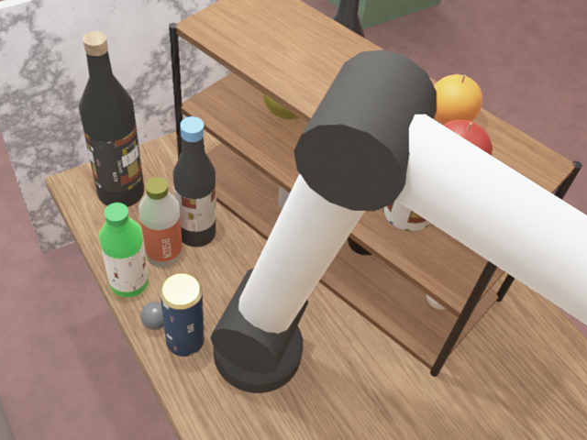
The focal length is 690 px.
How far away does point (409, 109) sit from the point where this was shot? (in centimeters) 55.2 centimetres
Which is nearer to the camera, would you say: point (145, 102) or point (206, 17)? point (206, 17)
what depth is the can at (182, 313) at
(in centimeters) 85.9 centimetres
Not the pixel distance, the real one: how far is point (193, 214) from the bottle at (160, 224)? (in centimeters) 6.3 centimetres
